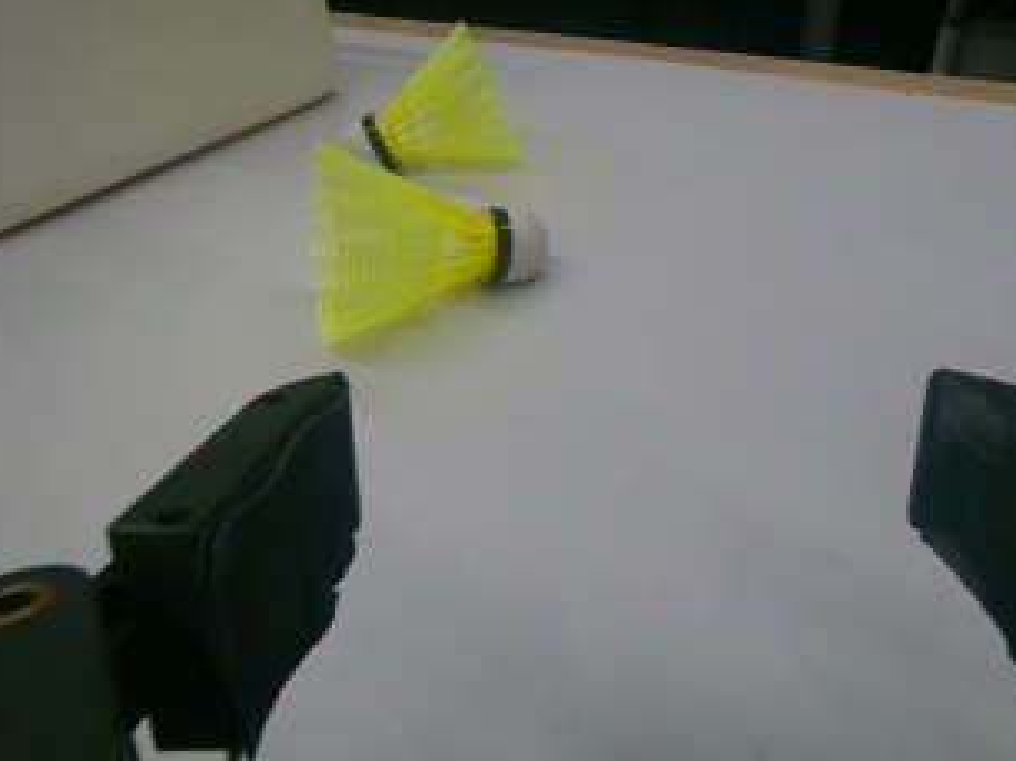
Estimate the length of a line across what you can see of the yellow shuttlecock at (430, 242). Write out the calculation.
Real size ≈ 7.7 cm
Opposite edges: (313, 242), (546, 242)
Size in pixels = 546 - 313 = 233 px
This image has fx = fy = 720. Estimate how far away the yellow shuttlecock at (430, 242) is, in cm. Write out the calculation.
Depth = focal length * real size / size in pixels = 720 * 7.7 / 233 = 23.8 cm
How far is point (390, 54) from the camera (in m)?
0.510
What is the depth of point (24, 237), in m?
0.316
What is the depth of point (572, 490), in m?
0.185
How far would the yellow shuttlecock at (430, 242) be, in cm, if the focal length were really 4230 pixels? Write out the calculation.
Depth = focal length * real size / size in pixels = 4230 * 7.7 / 233 = 139.8 cm
